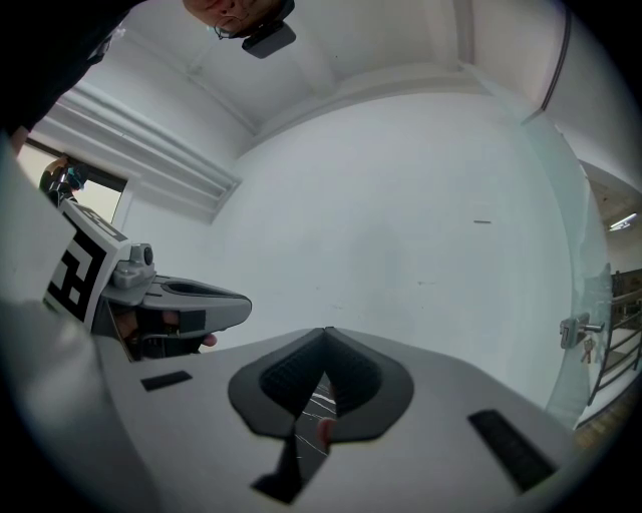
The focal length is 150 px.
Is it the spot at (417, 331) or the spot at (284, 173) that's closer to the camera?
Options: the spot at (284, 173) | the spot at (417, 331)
the spot at (417, 331)

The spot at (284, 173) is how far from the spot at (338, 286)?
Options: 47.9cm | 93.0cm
93.0cm

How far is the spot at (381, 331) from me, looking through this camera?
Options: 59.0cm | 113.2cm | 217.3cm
59.0cm

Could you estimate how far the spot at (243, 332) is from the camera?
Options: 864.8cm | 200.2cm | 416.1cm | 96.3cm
96.3cm

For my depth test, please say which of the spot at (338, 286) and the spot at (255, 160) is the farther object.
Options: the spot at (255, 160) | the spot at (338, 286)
the spot at (255, 160)

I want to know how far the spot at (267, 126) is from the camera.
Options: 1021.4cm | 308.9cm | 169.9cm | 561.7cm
169.9cm

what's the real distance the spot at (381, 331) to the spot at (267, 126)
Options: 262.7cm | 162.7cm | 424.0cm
262.7cm

